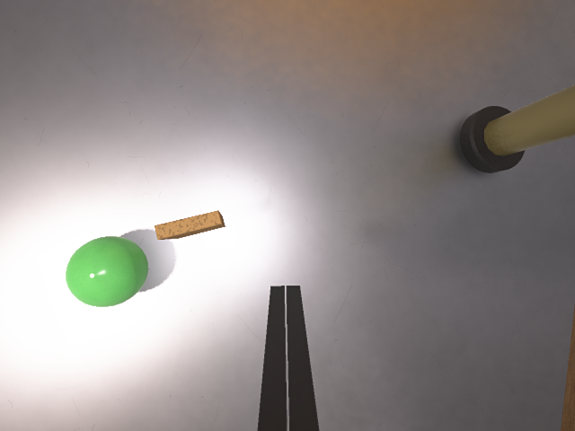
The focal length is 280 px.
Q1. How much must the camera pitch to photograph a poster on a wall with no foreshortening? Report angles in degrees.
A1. Roughly 79°

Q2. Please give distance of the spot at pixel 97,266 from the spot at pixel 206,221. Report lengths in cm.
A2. Roughly 10.0 centimetres

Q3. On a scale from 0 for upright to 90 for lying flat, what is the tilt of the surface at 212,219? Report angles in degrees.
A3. Roughly 89°

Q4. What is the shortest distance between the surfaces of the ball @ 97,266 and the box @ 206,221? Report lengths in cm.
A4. Roughly 3.0 centimetres

